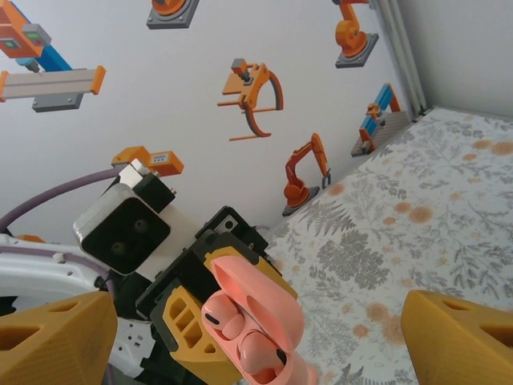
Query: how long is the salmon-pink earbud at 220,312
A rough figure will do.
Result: Approximately 2 centimetres
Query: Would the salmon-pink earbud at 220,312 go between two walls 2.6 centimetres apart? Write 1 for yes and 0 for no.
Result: 1
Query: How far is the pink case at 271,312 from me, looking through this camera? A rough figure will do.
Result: Approximately 12 centimetres
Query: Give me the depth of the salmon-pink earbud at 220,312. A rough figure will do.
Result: Approximately 15 centimetres
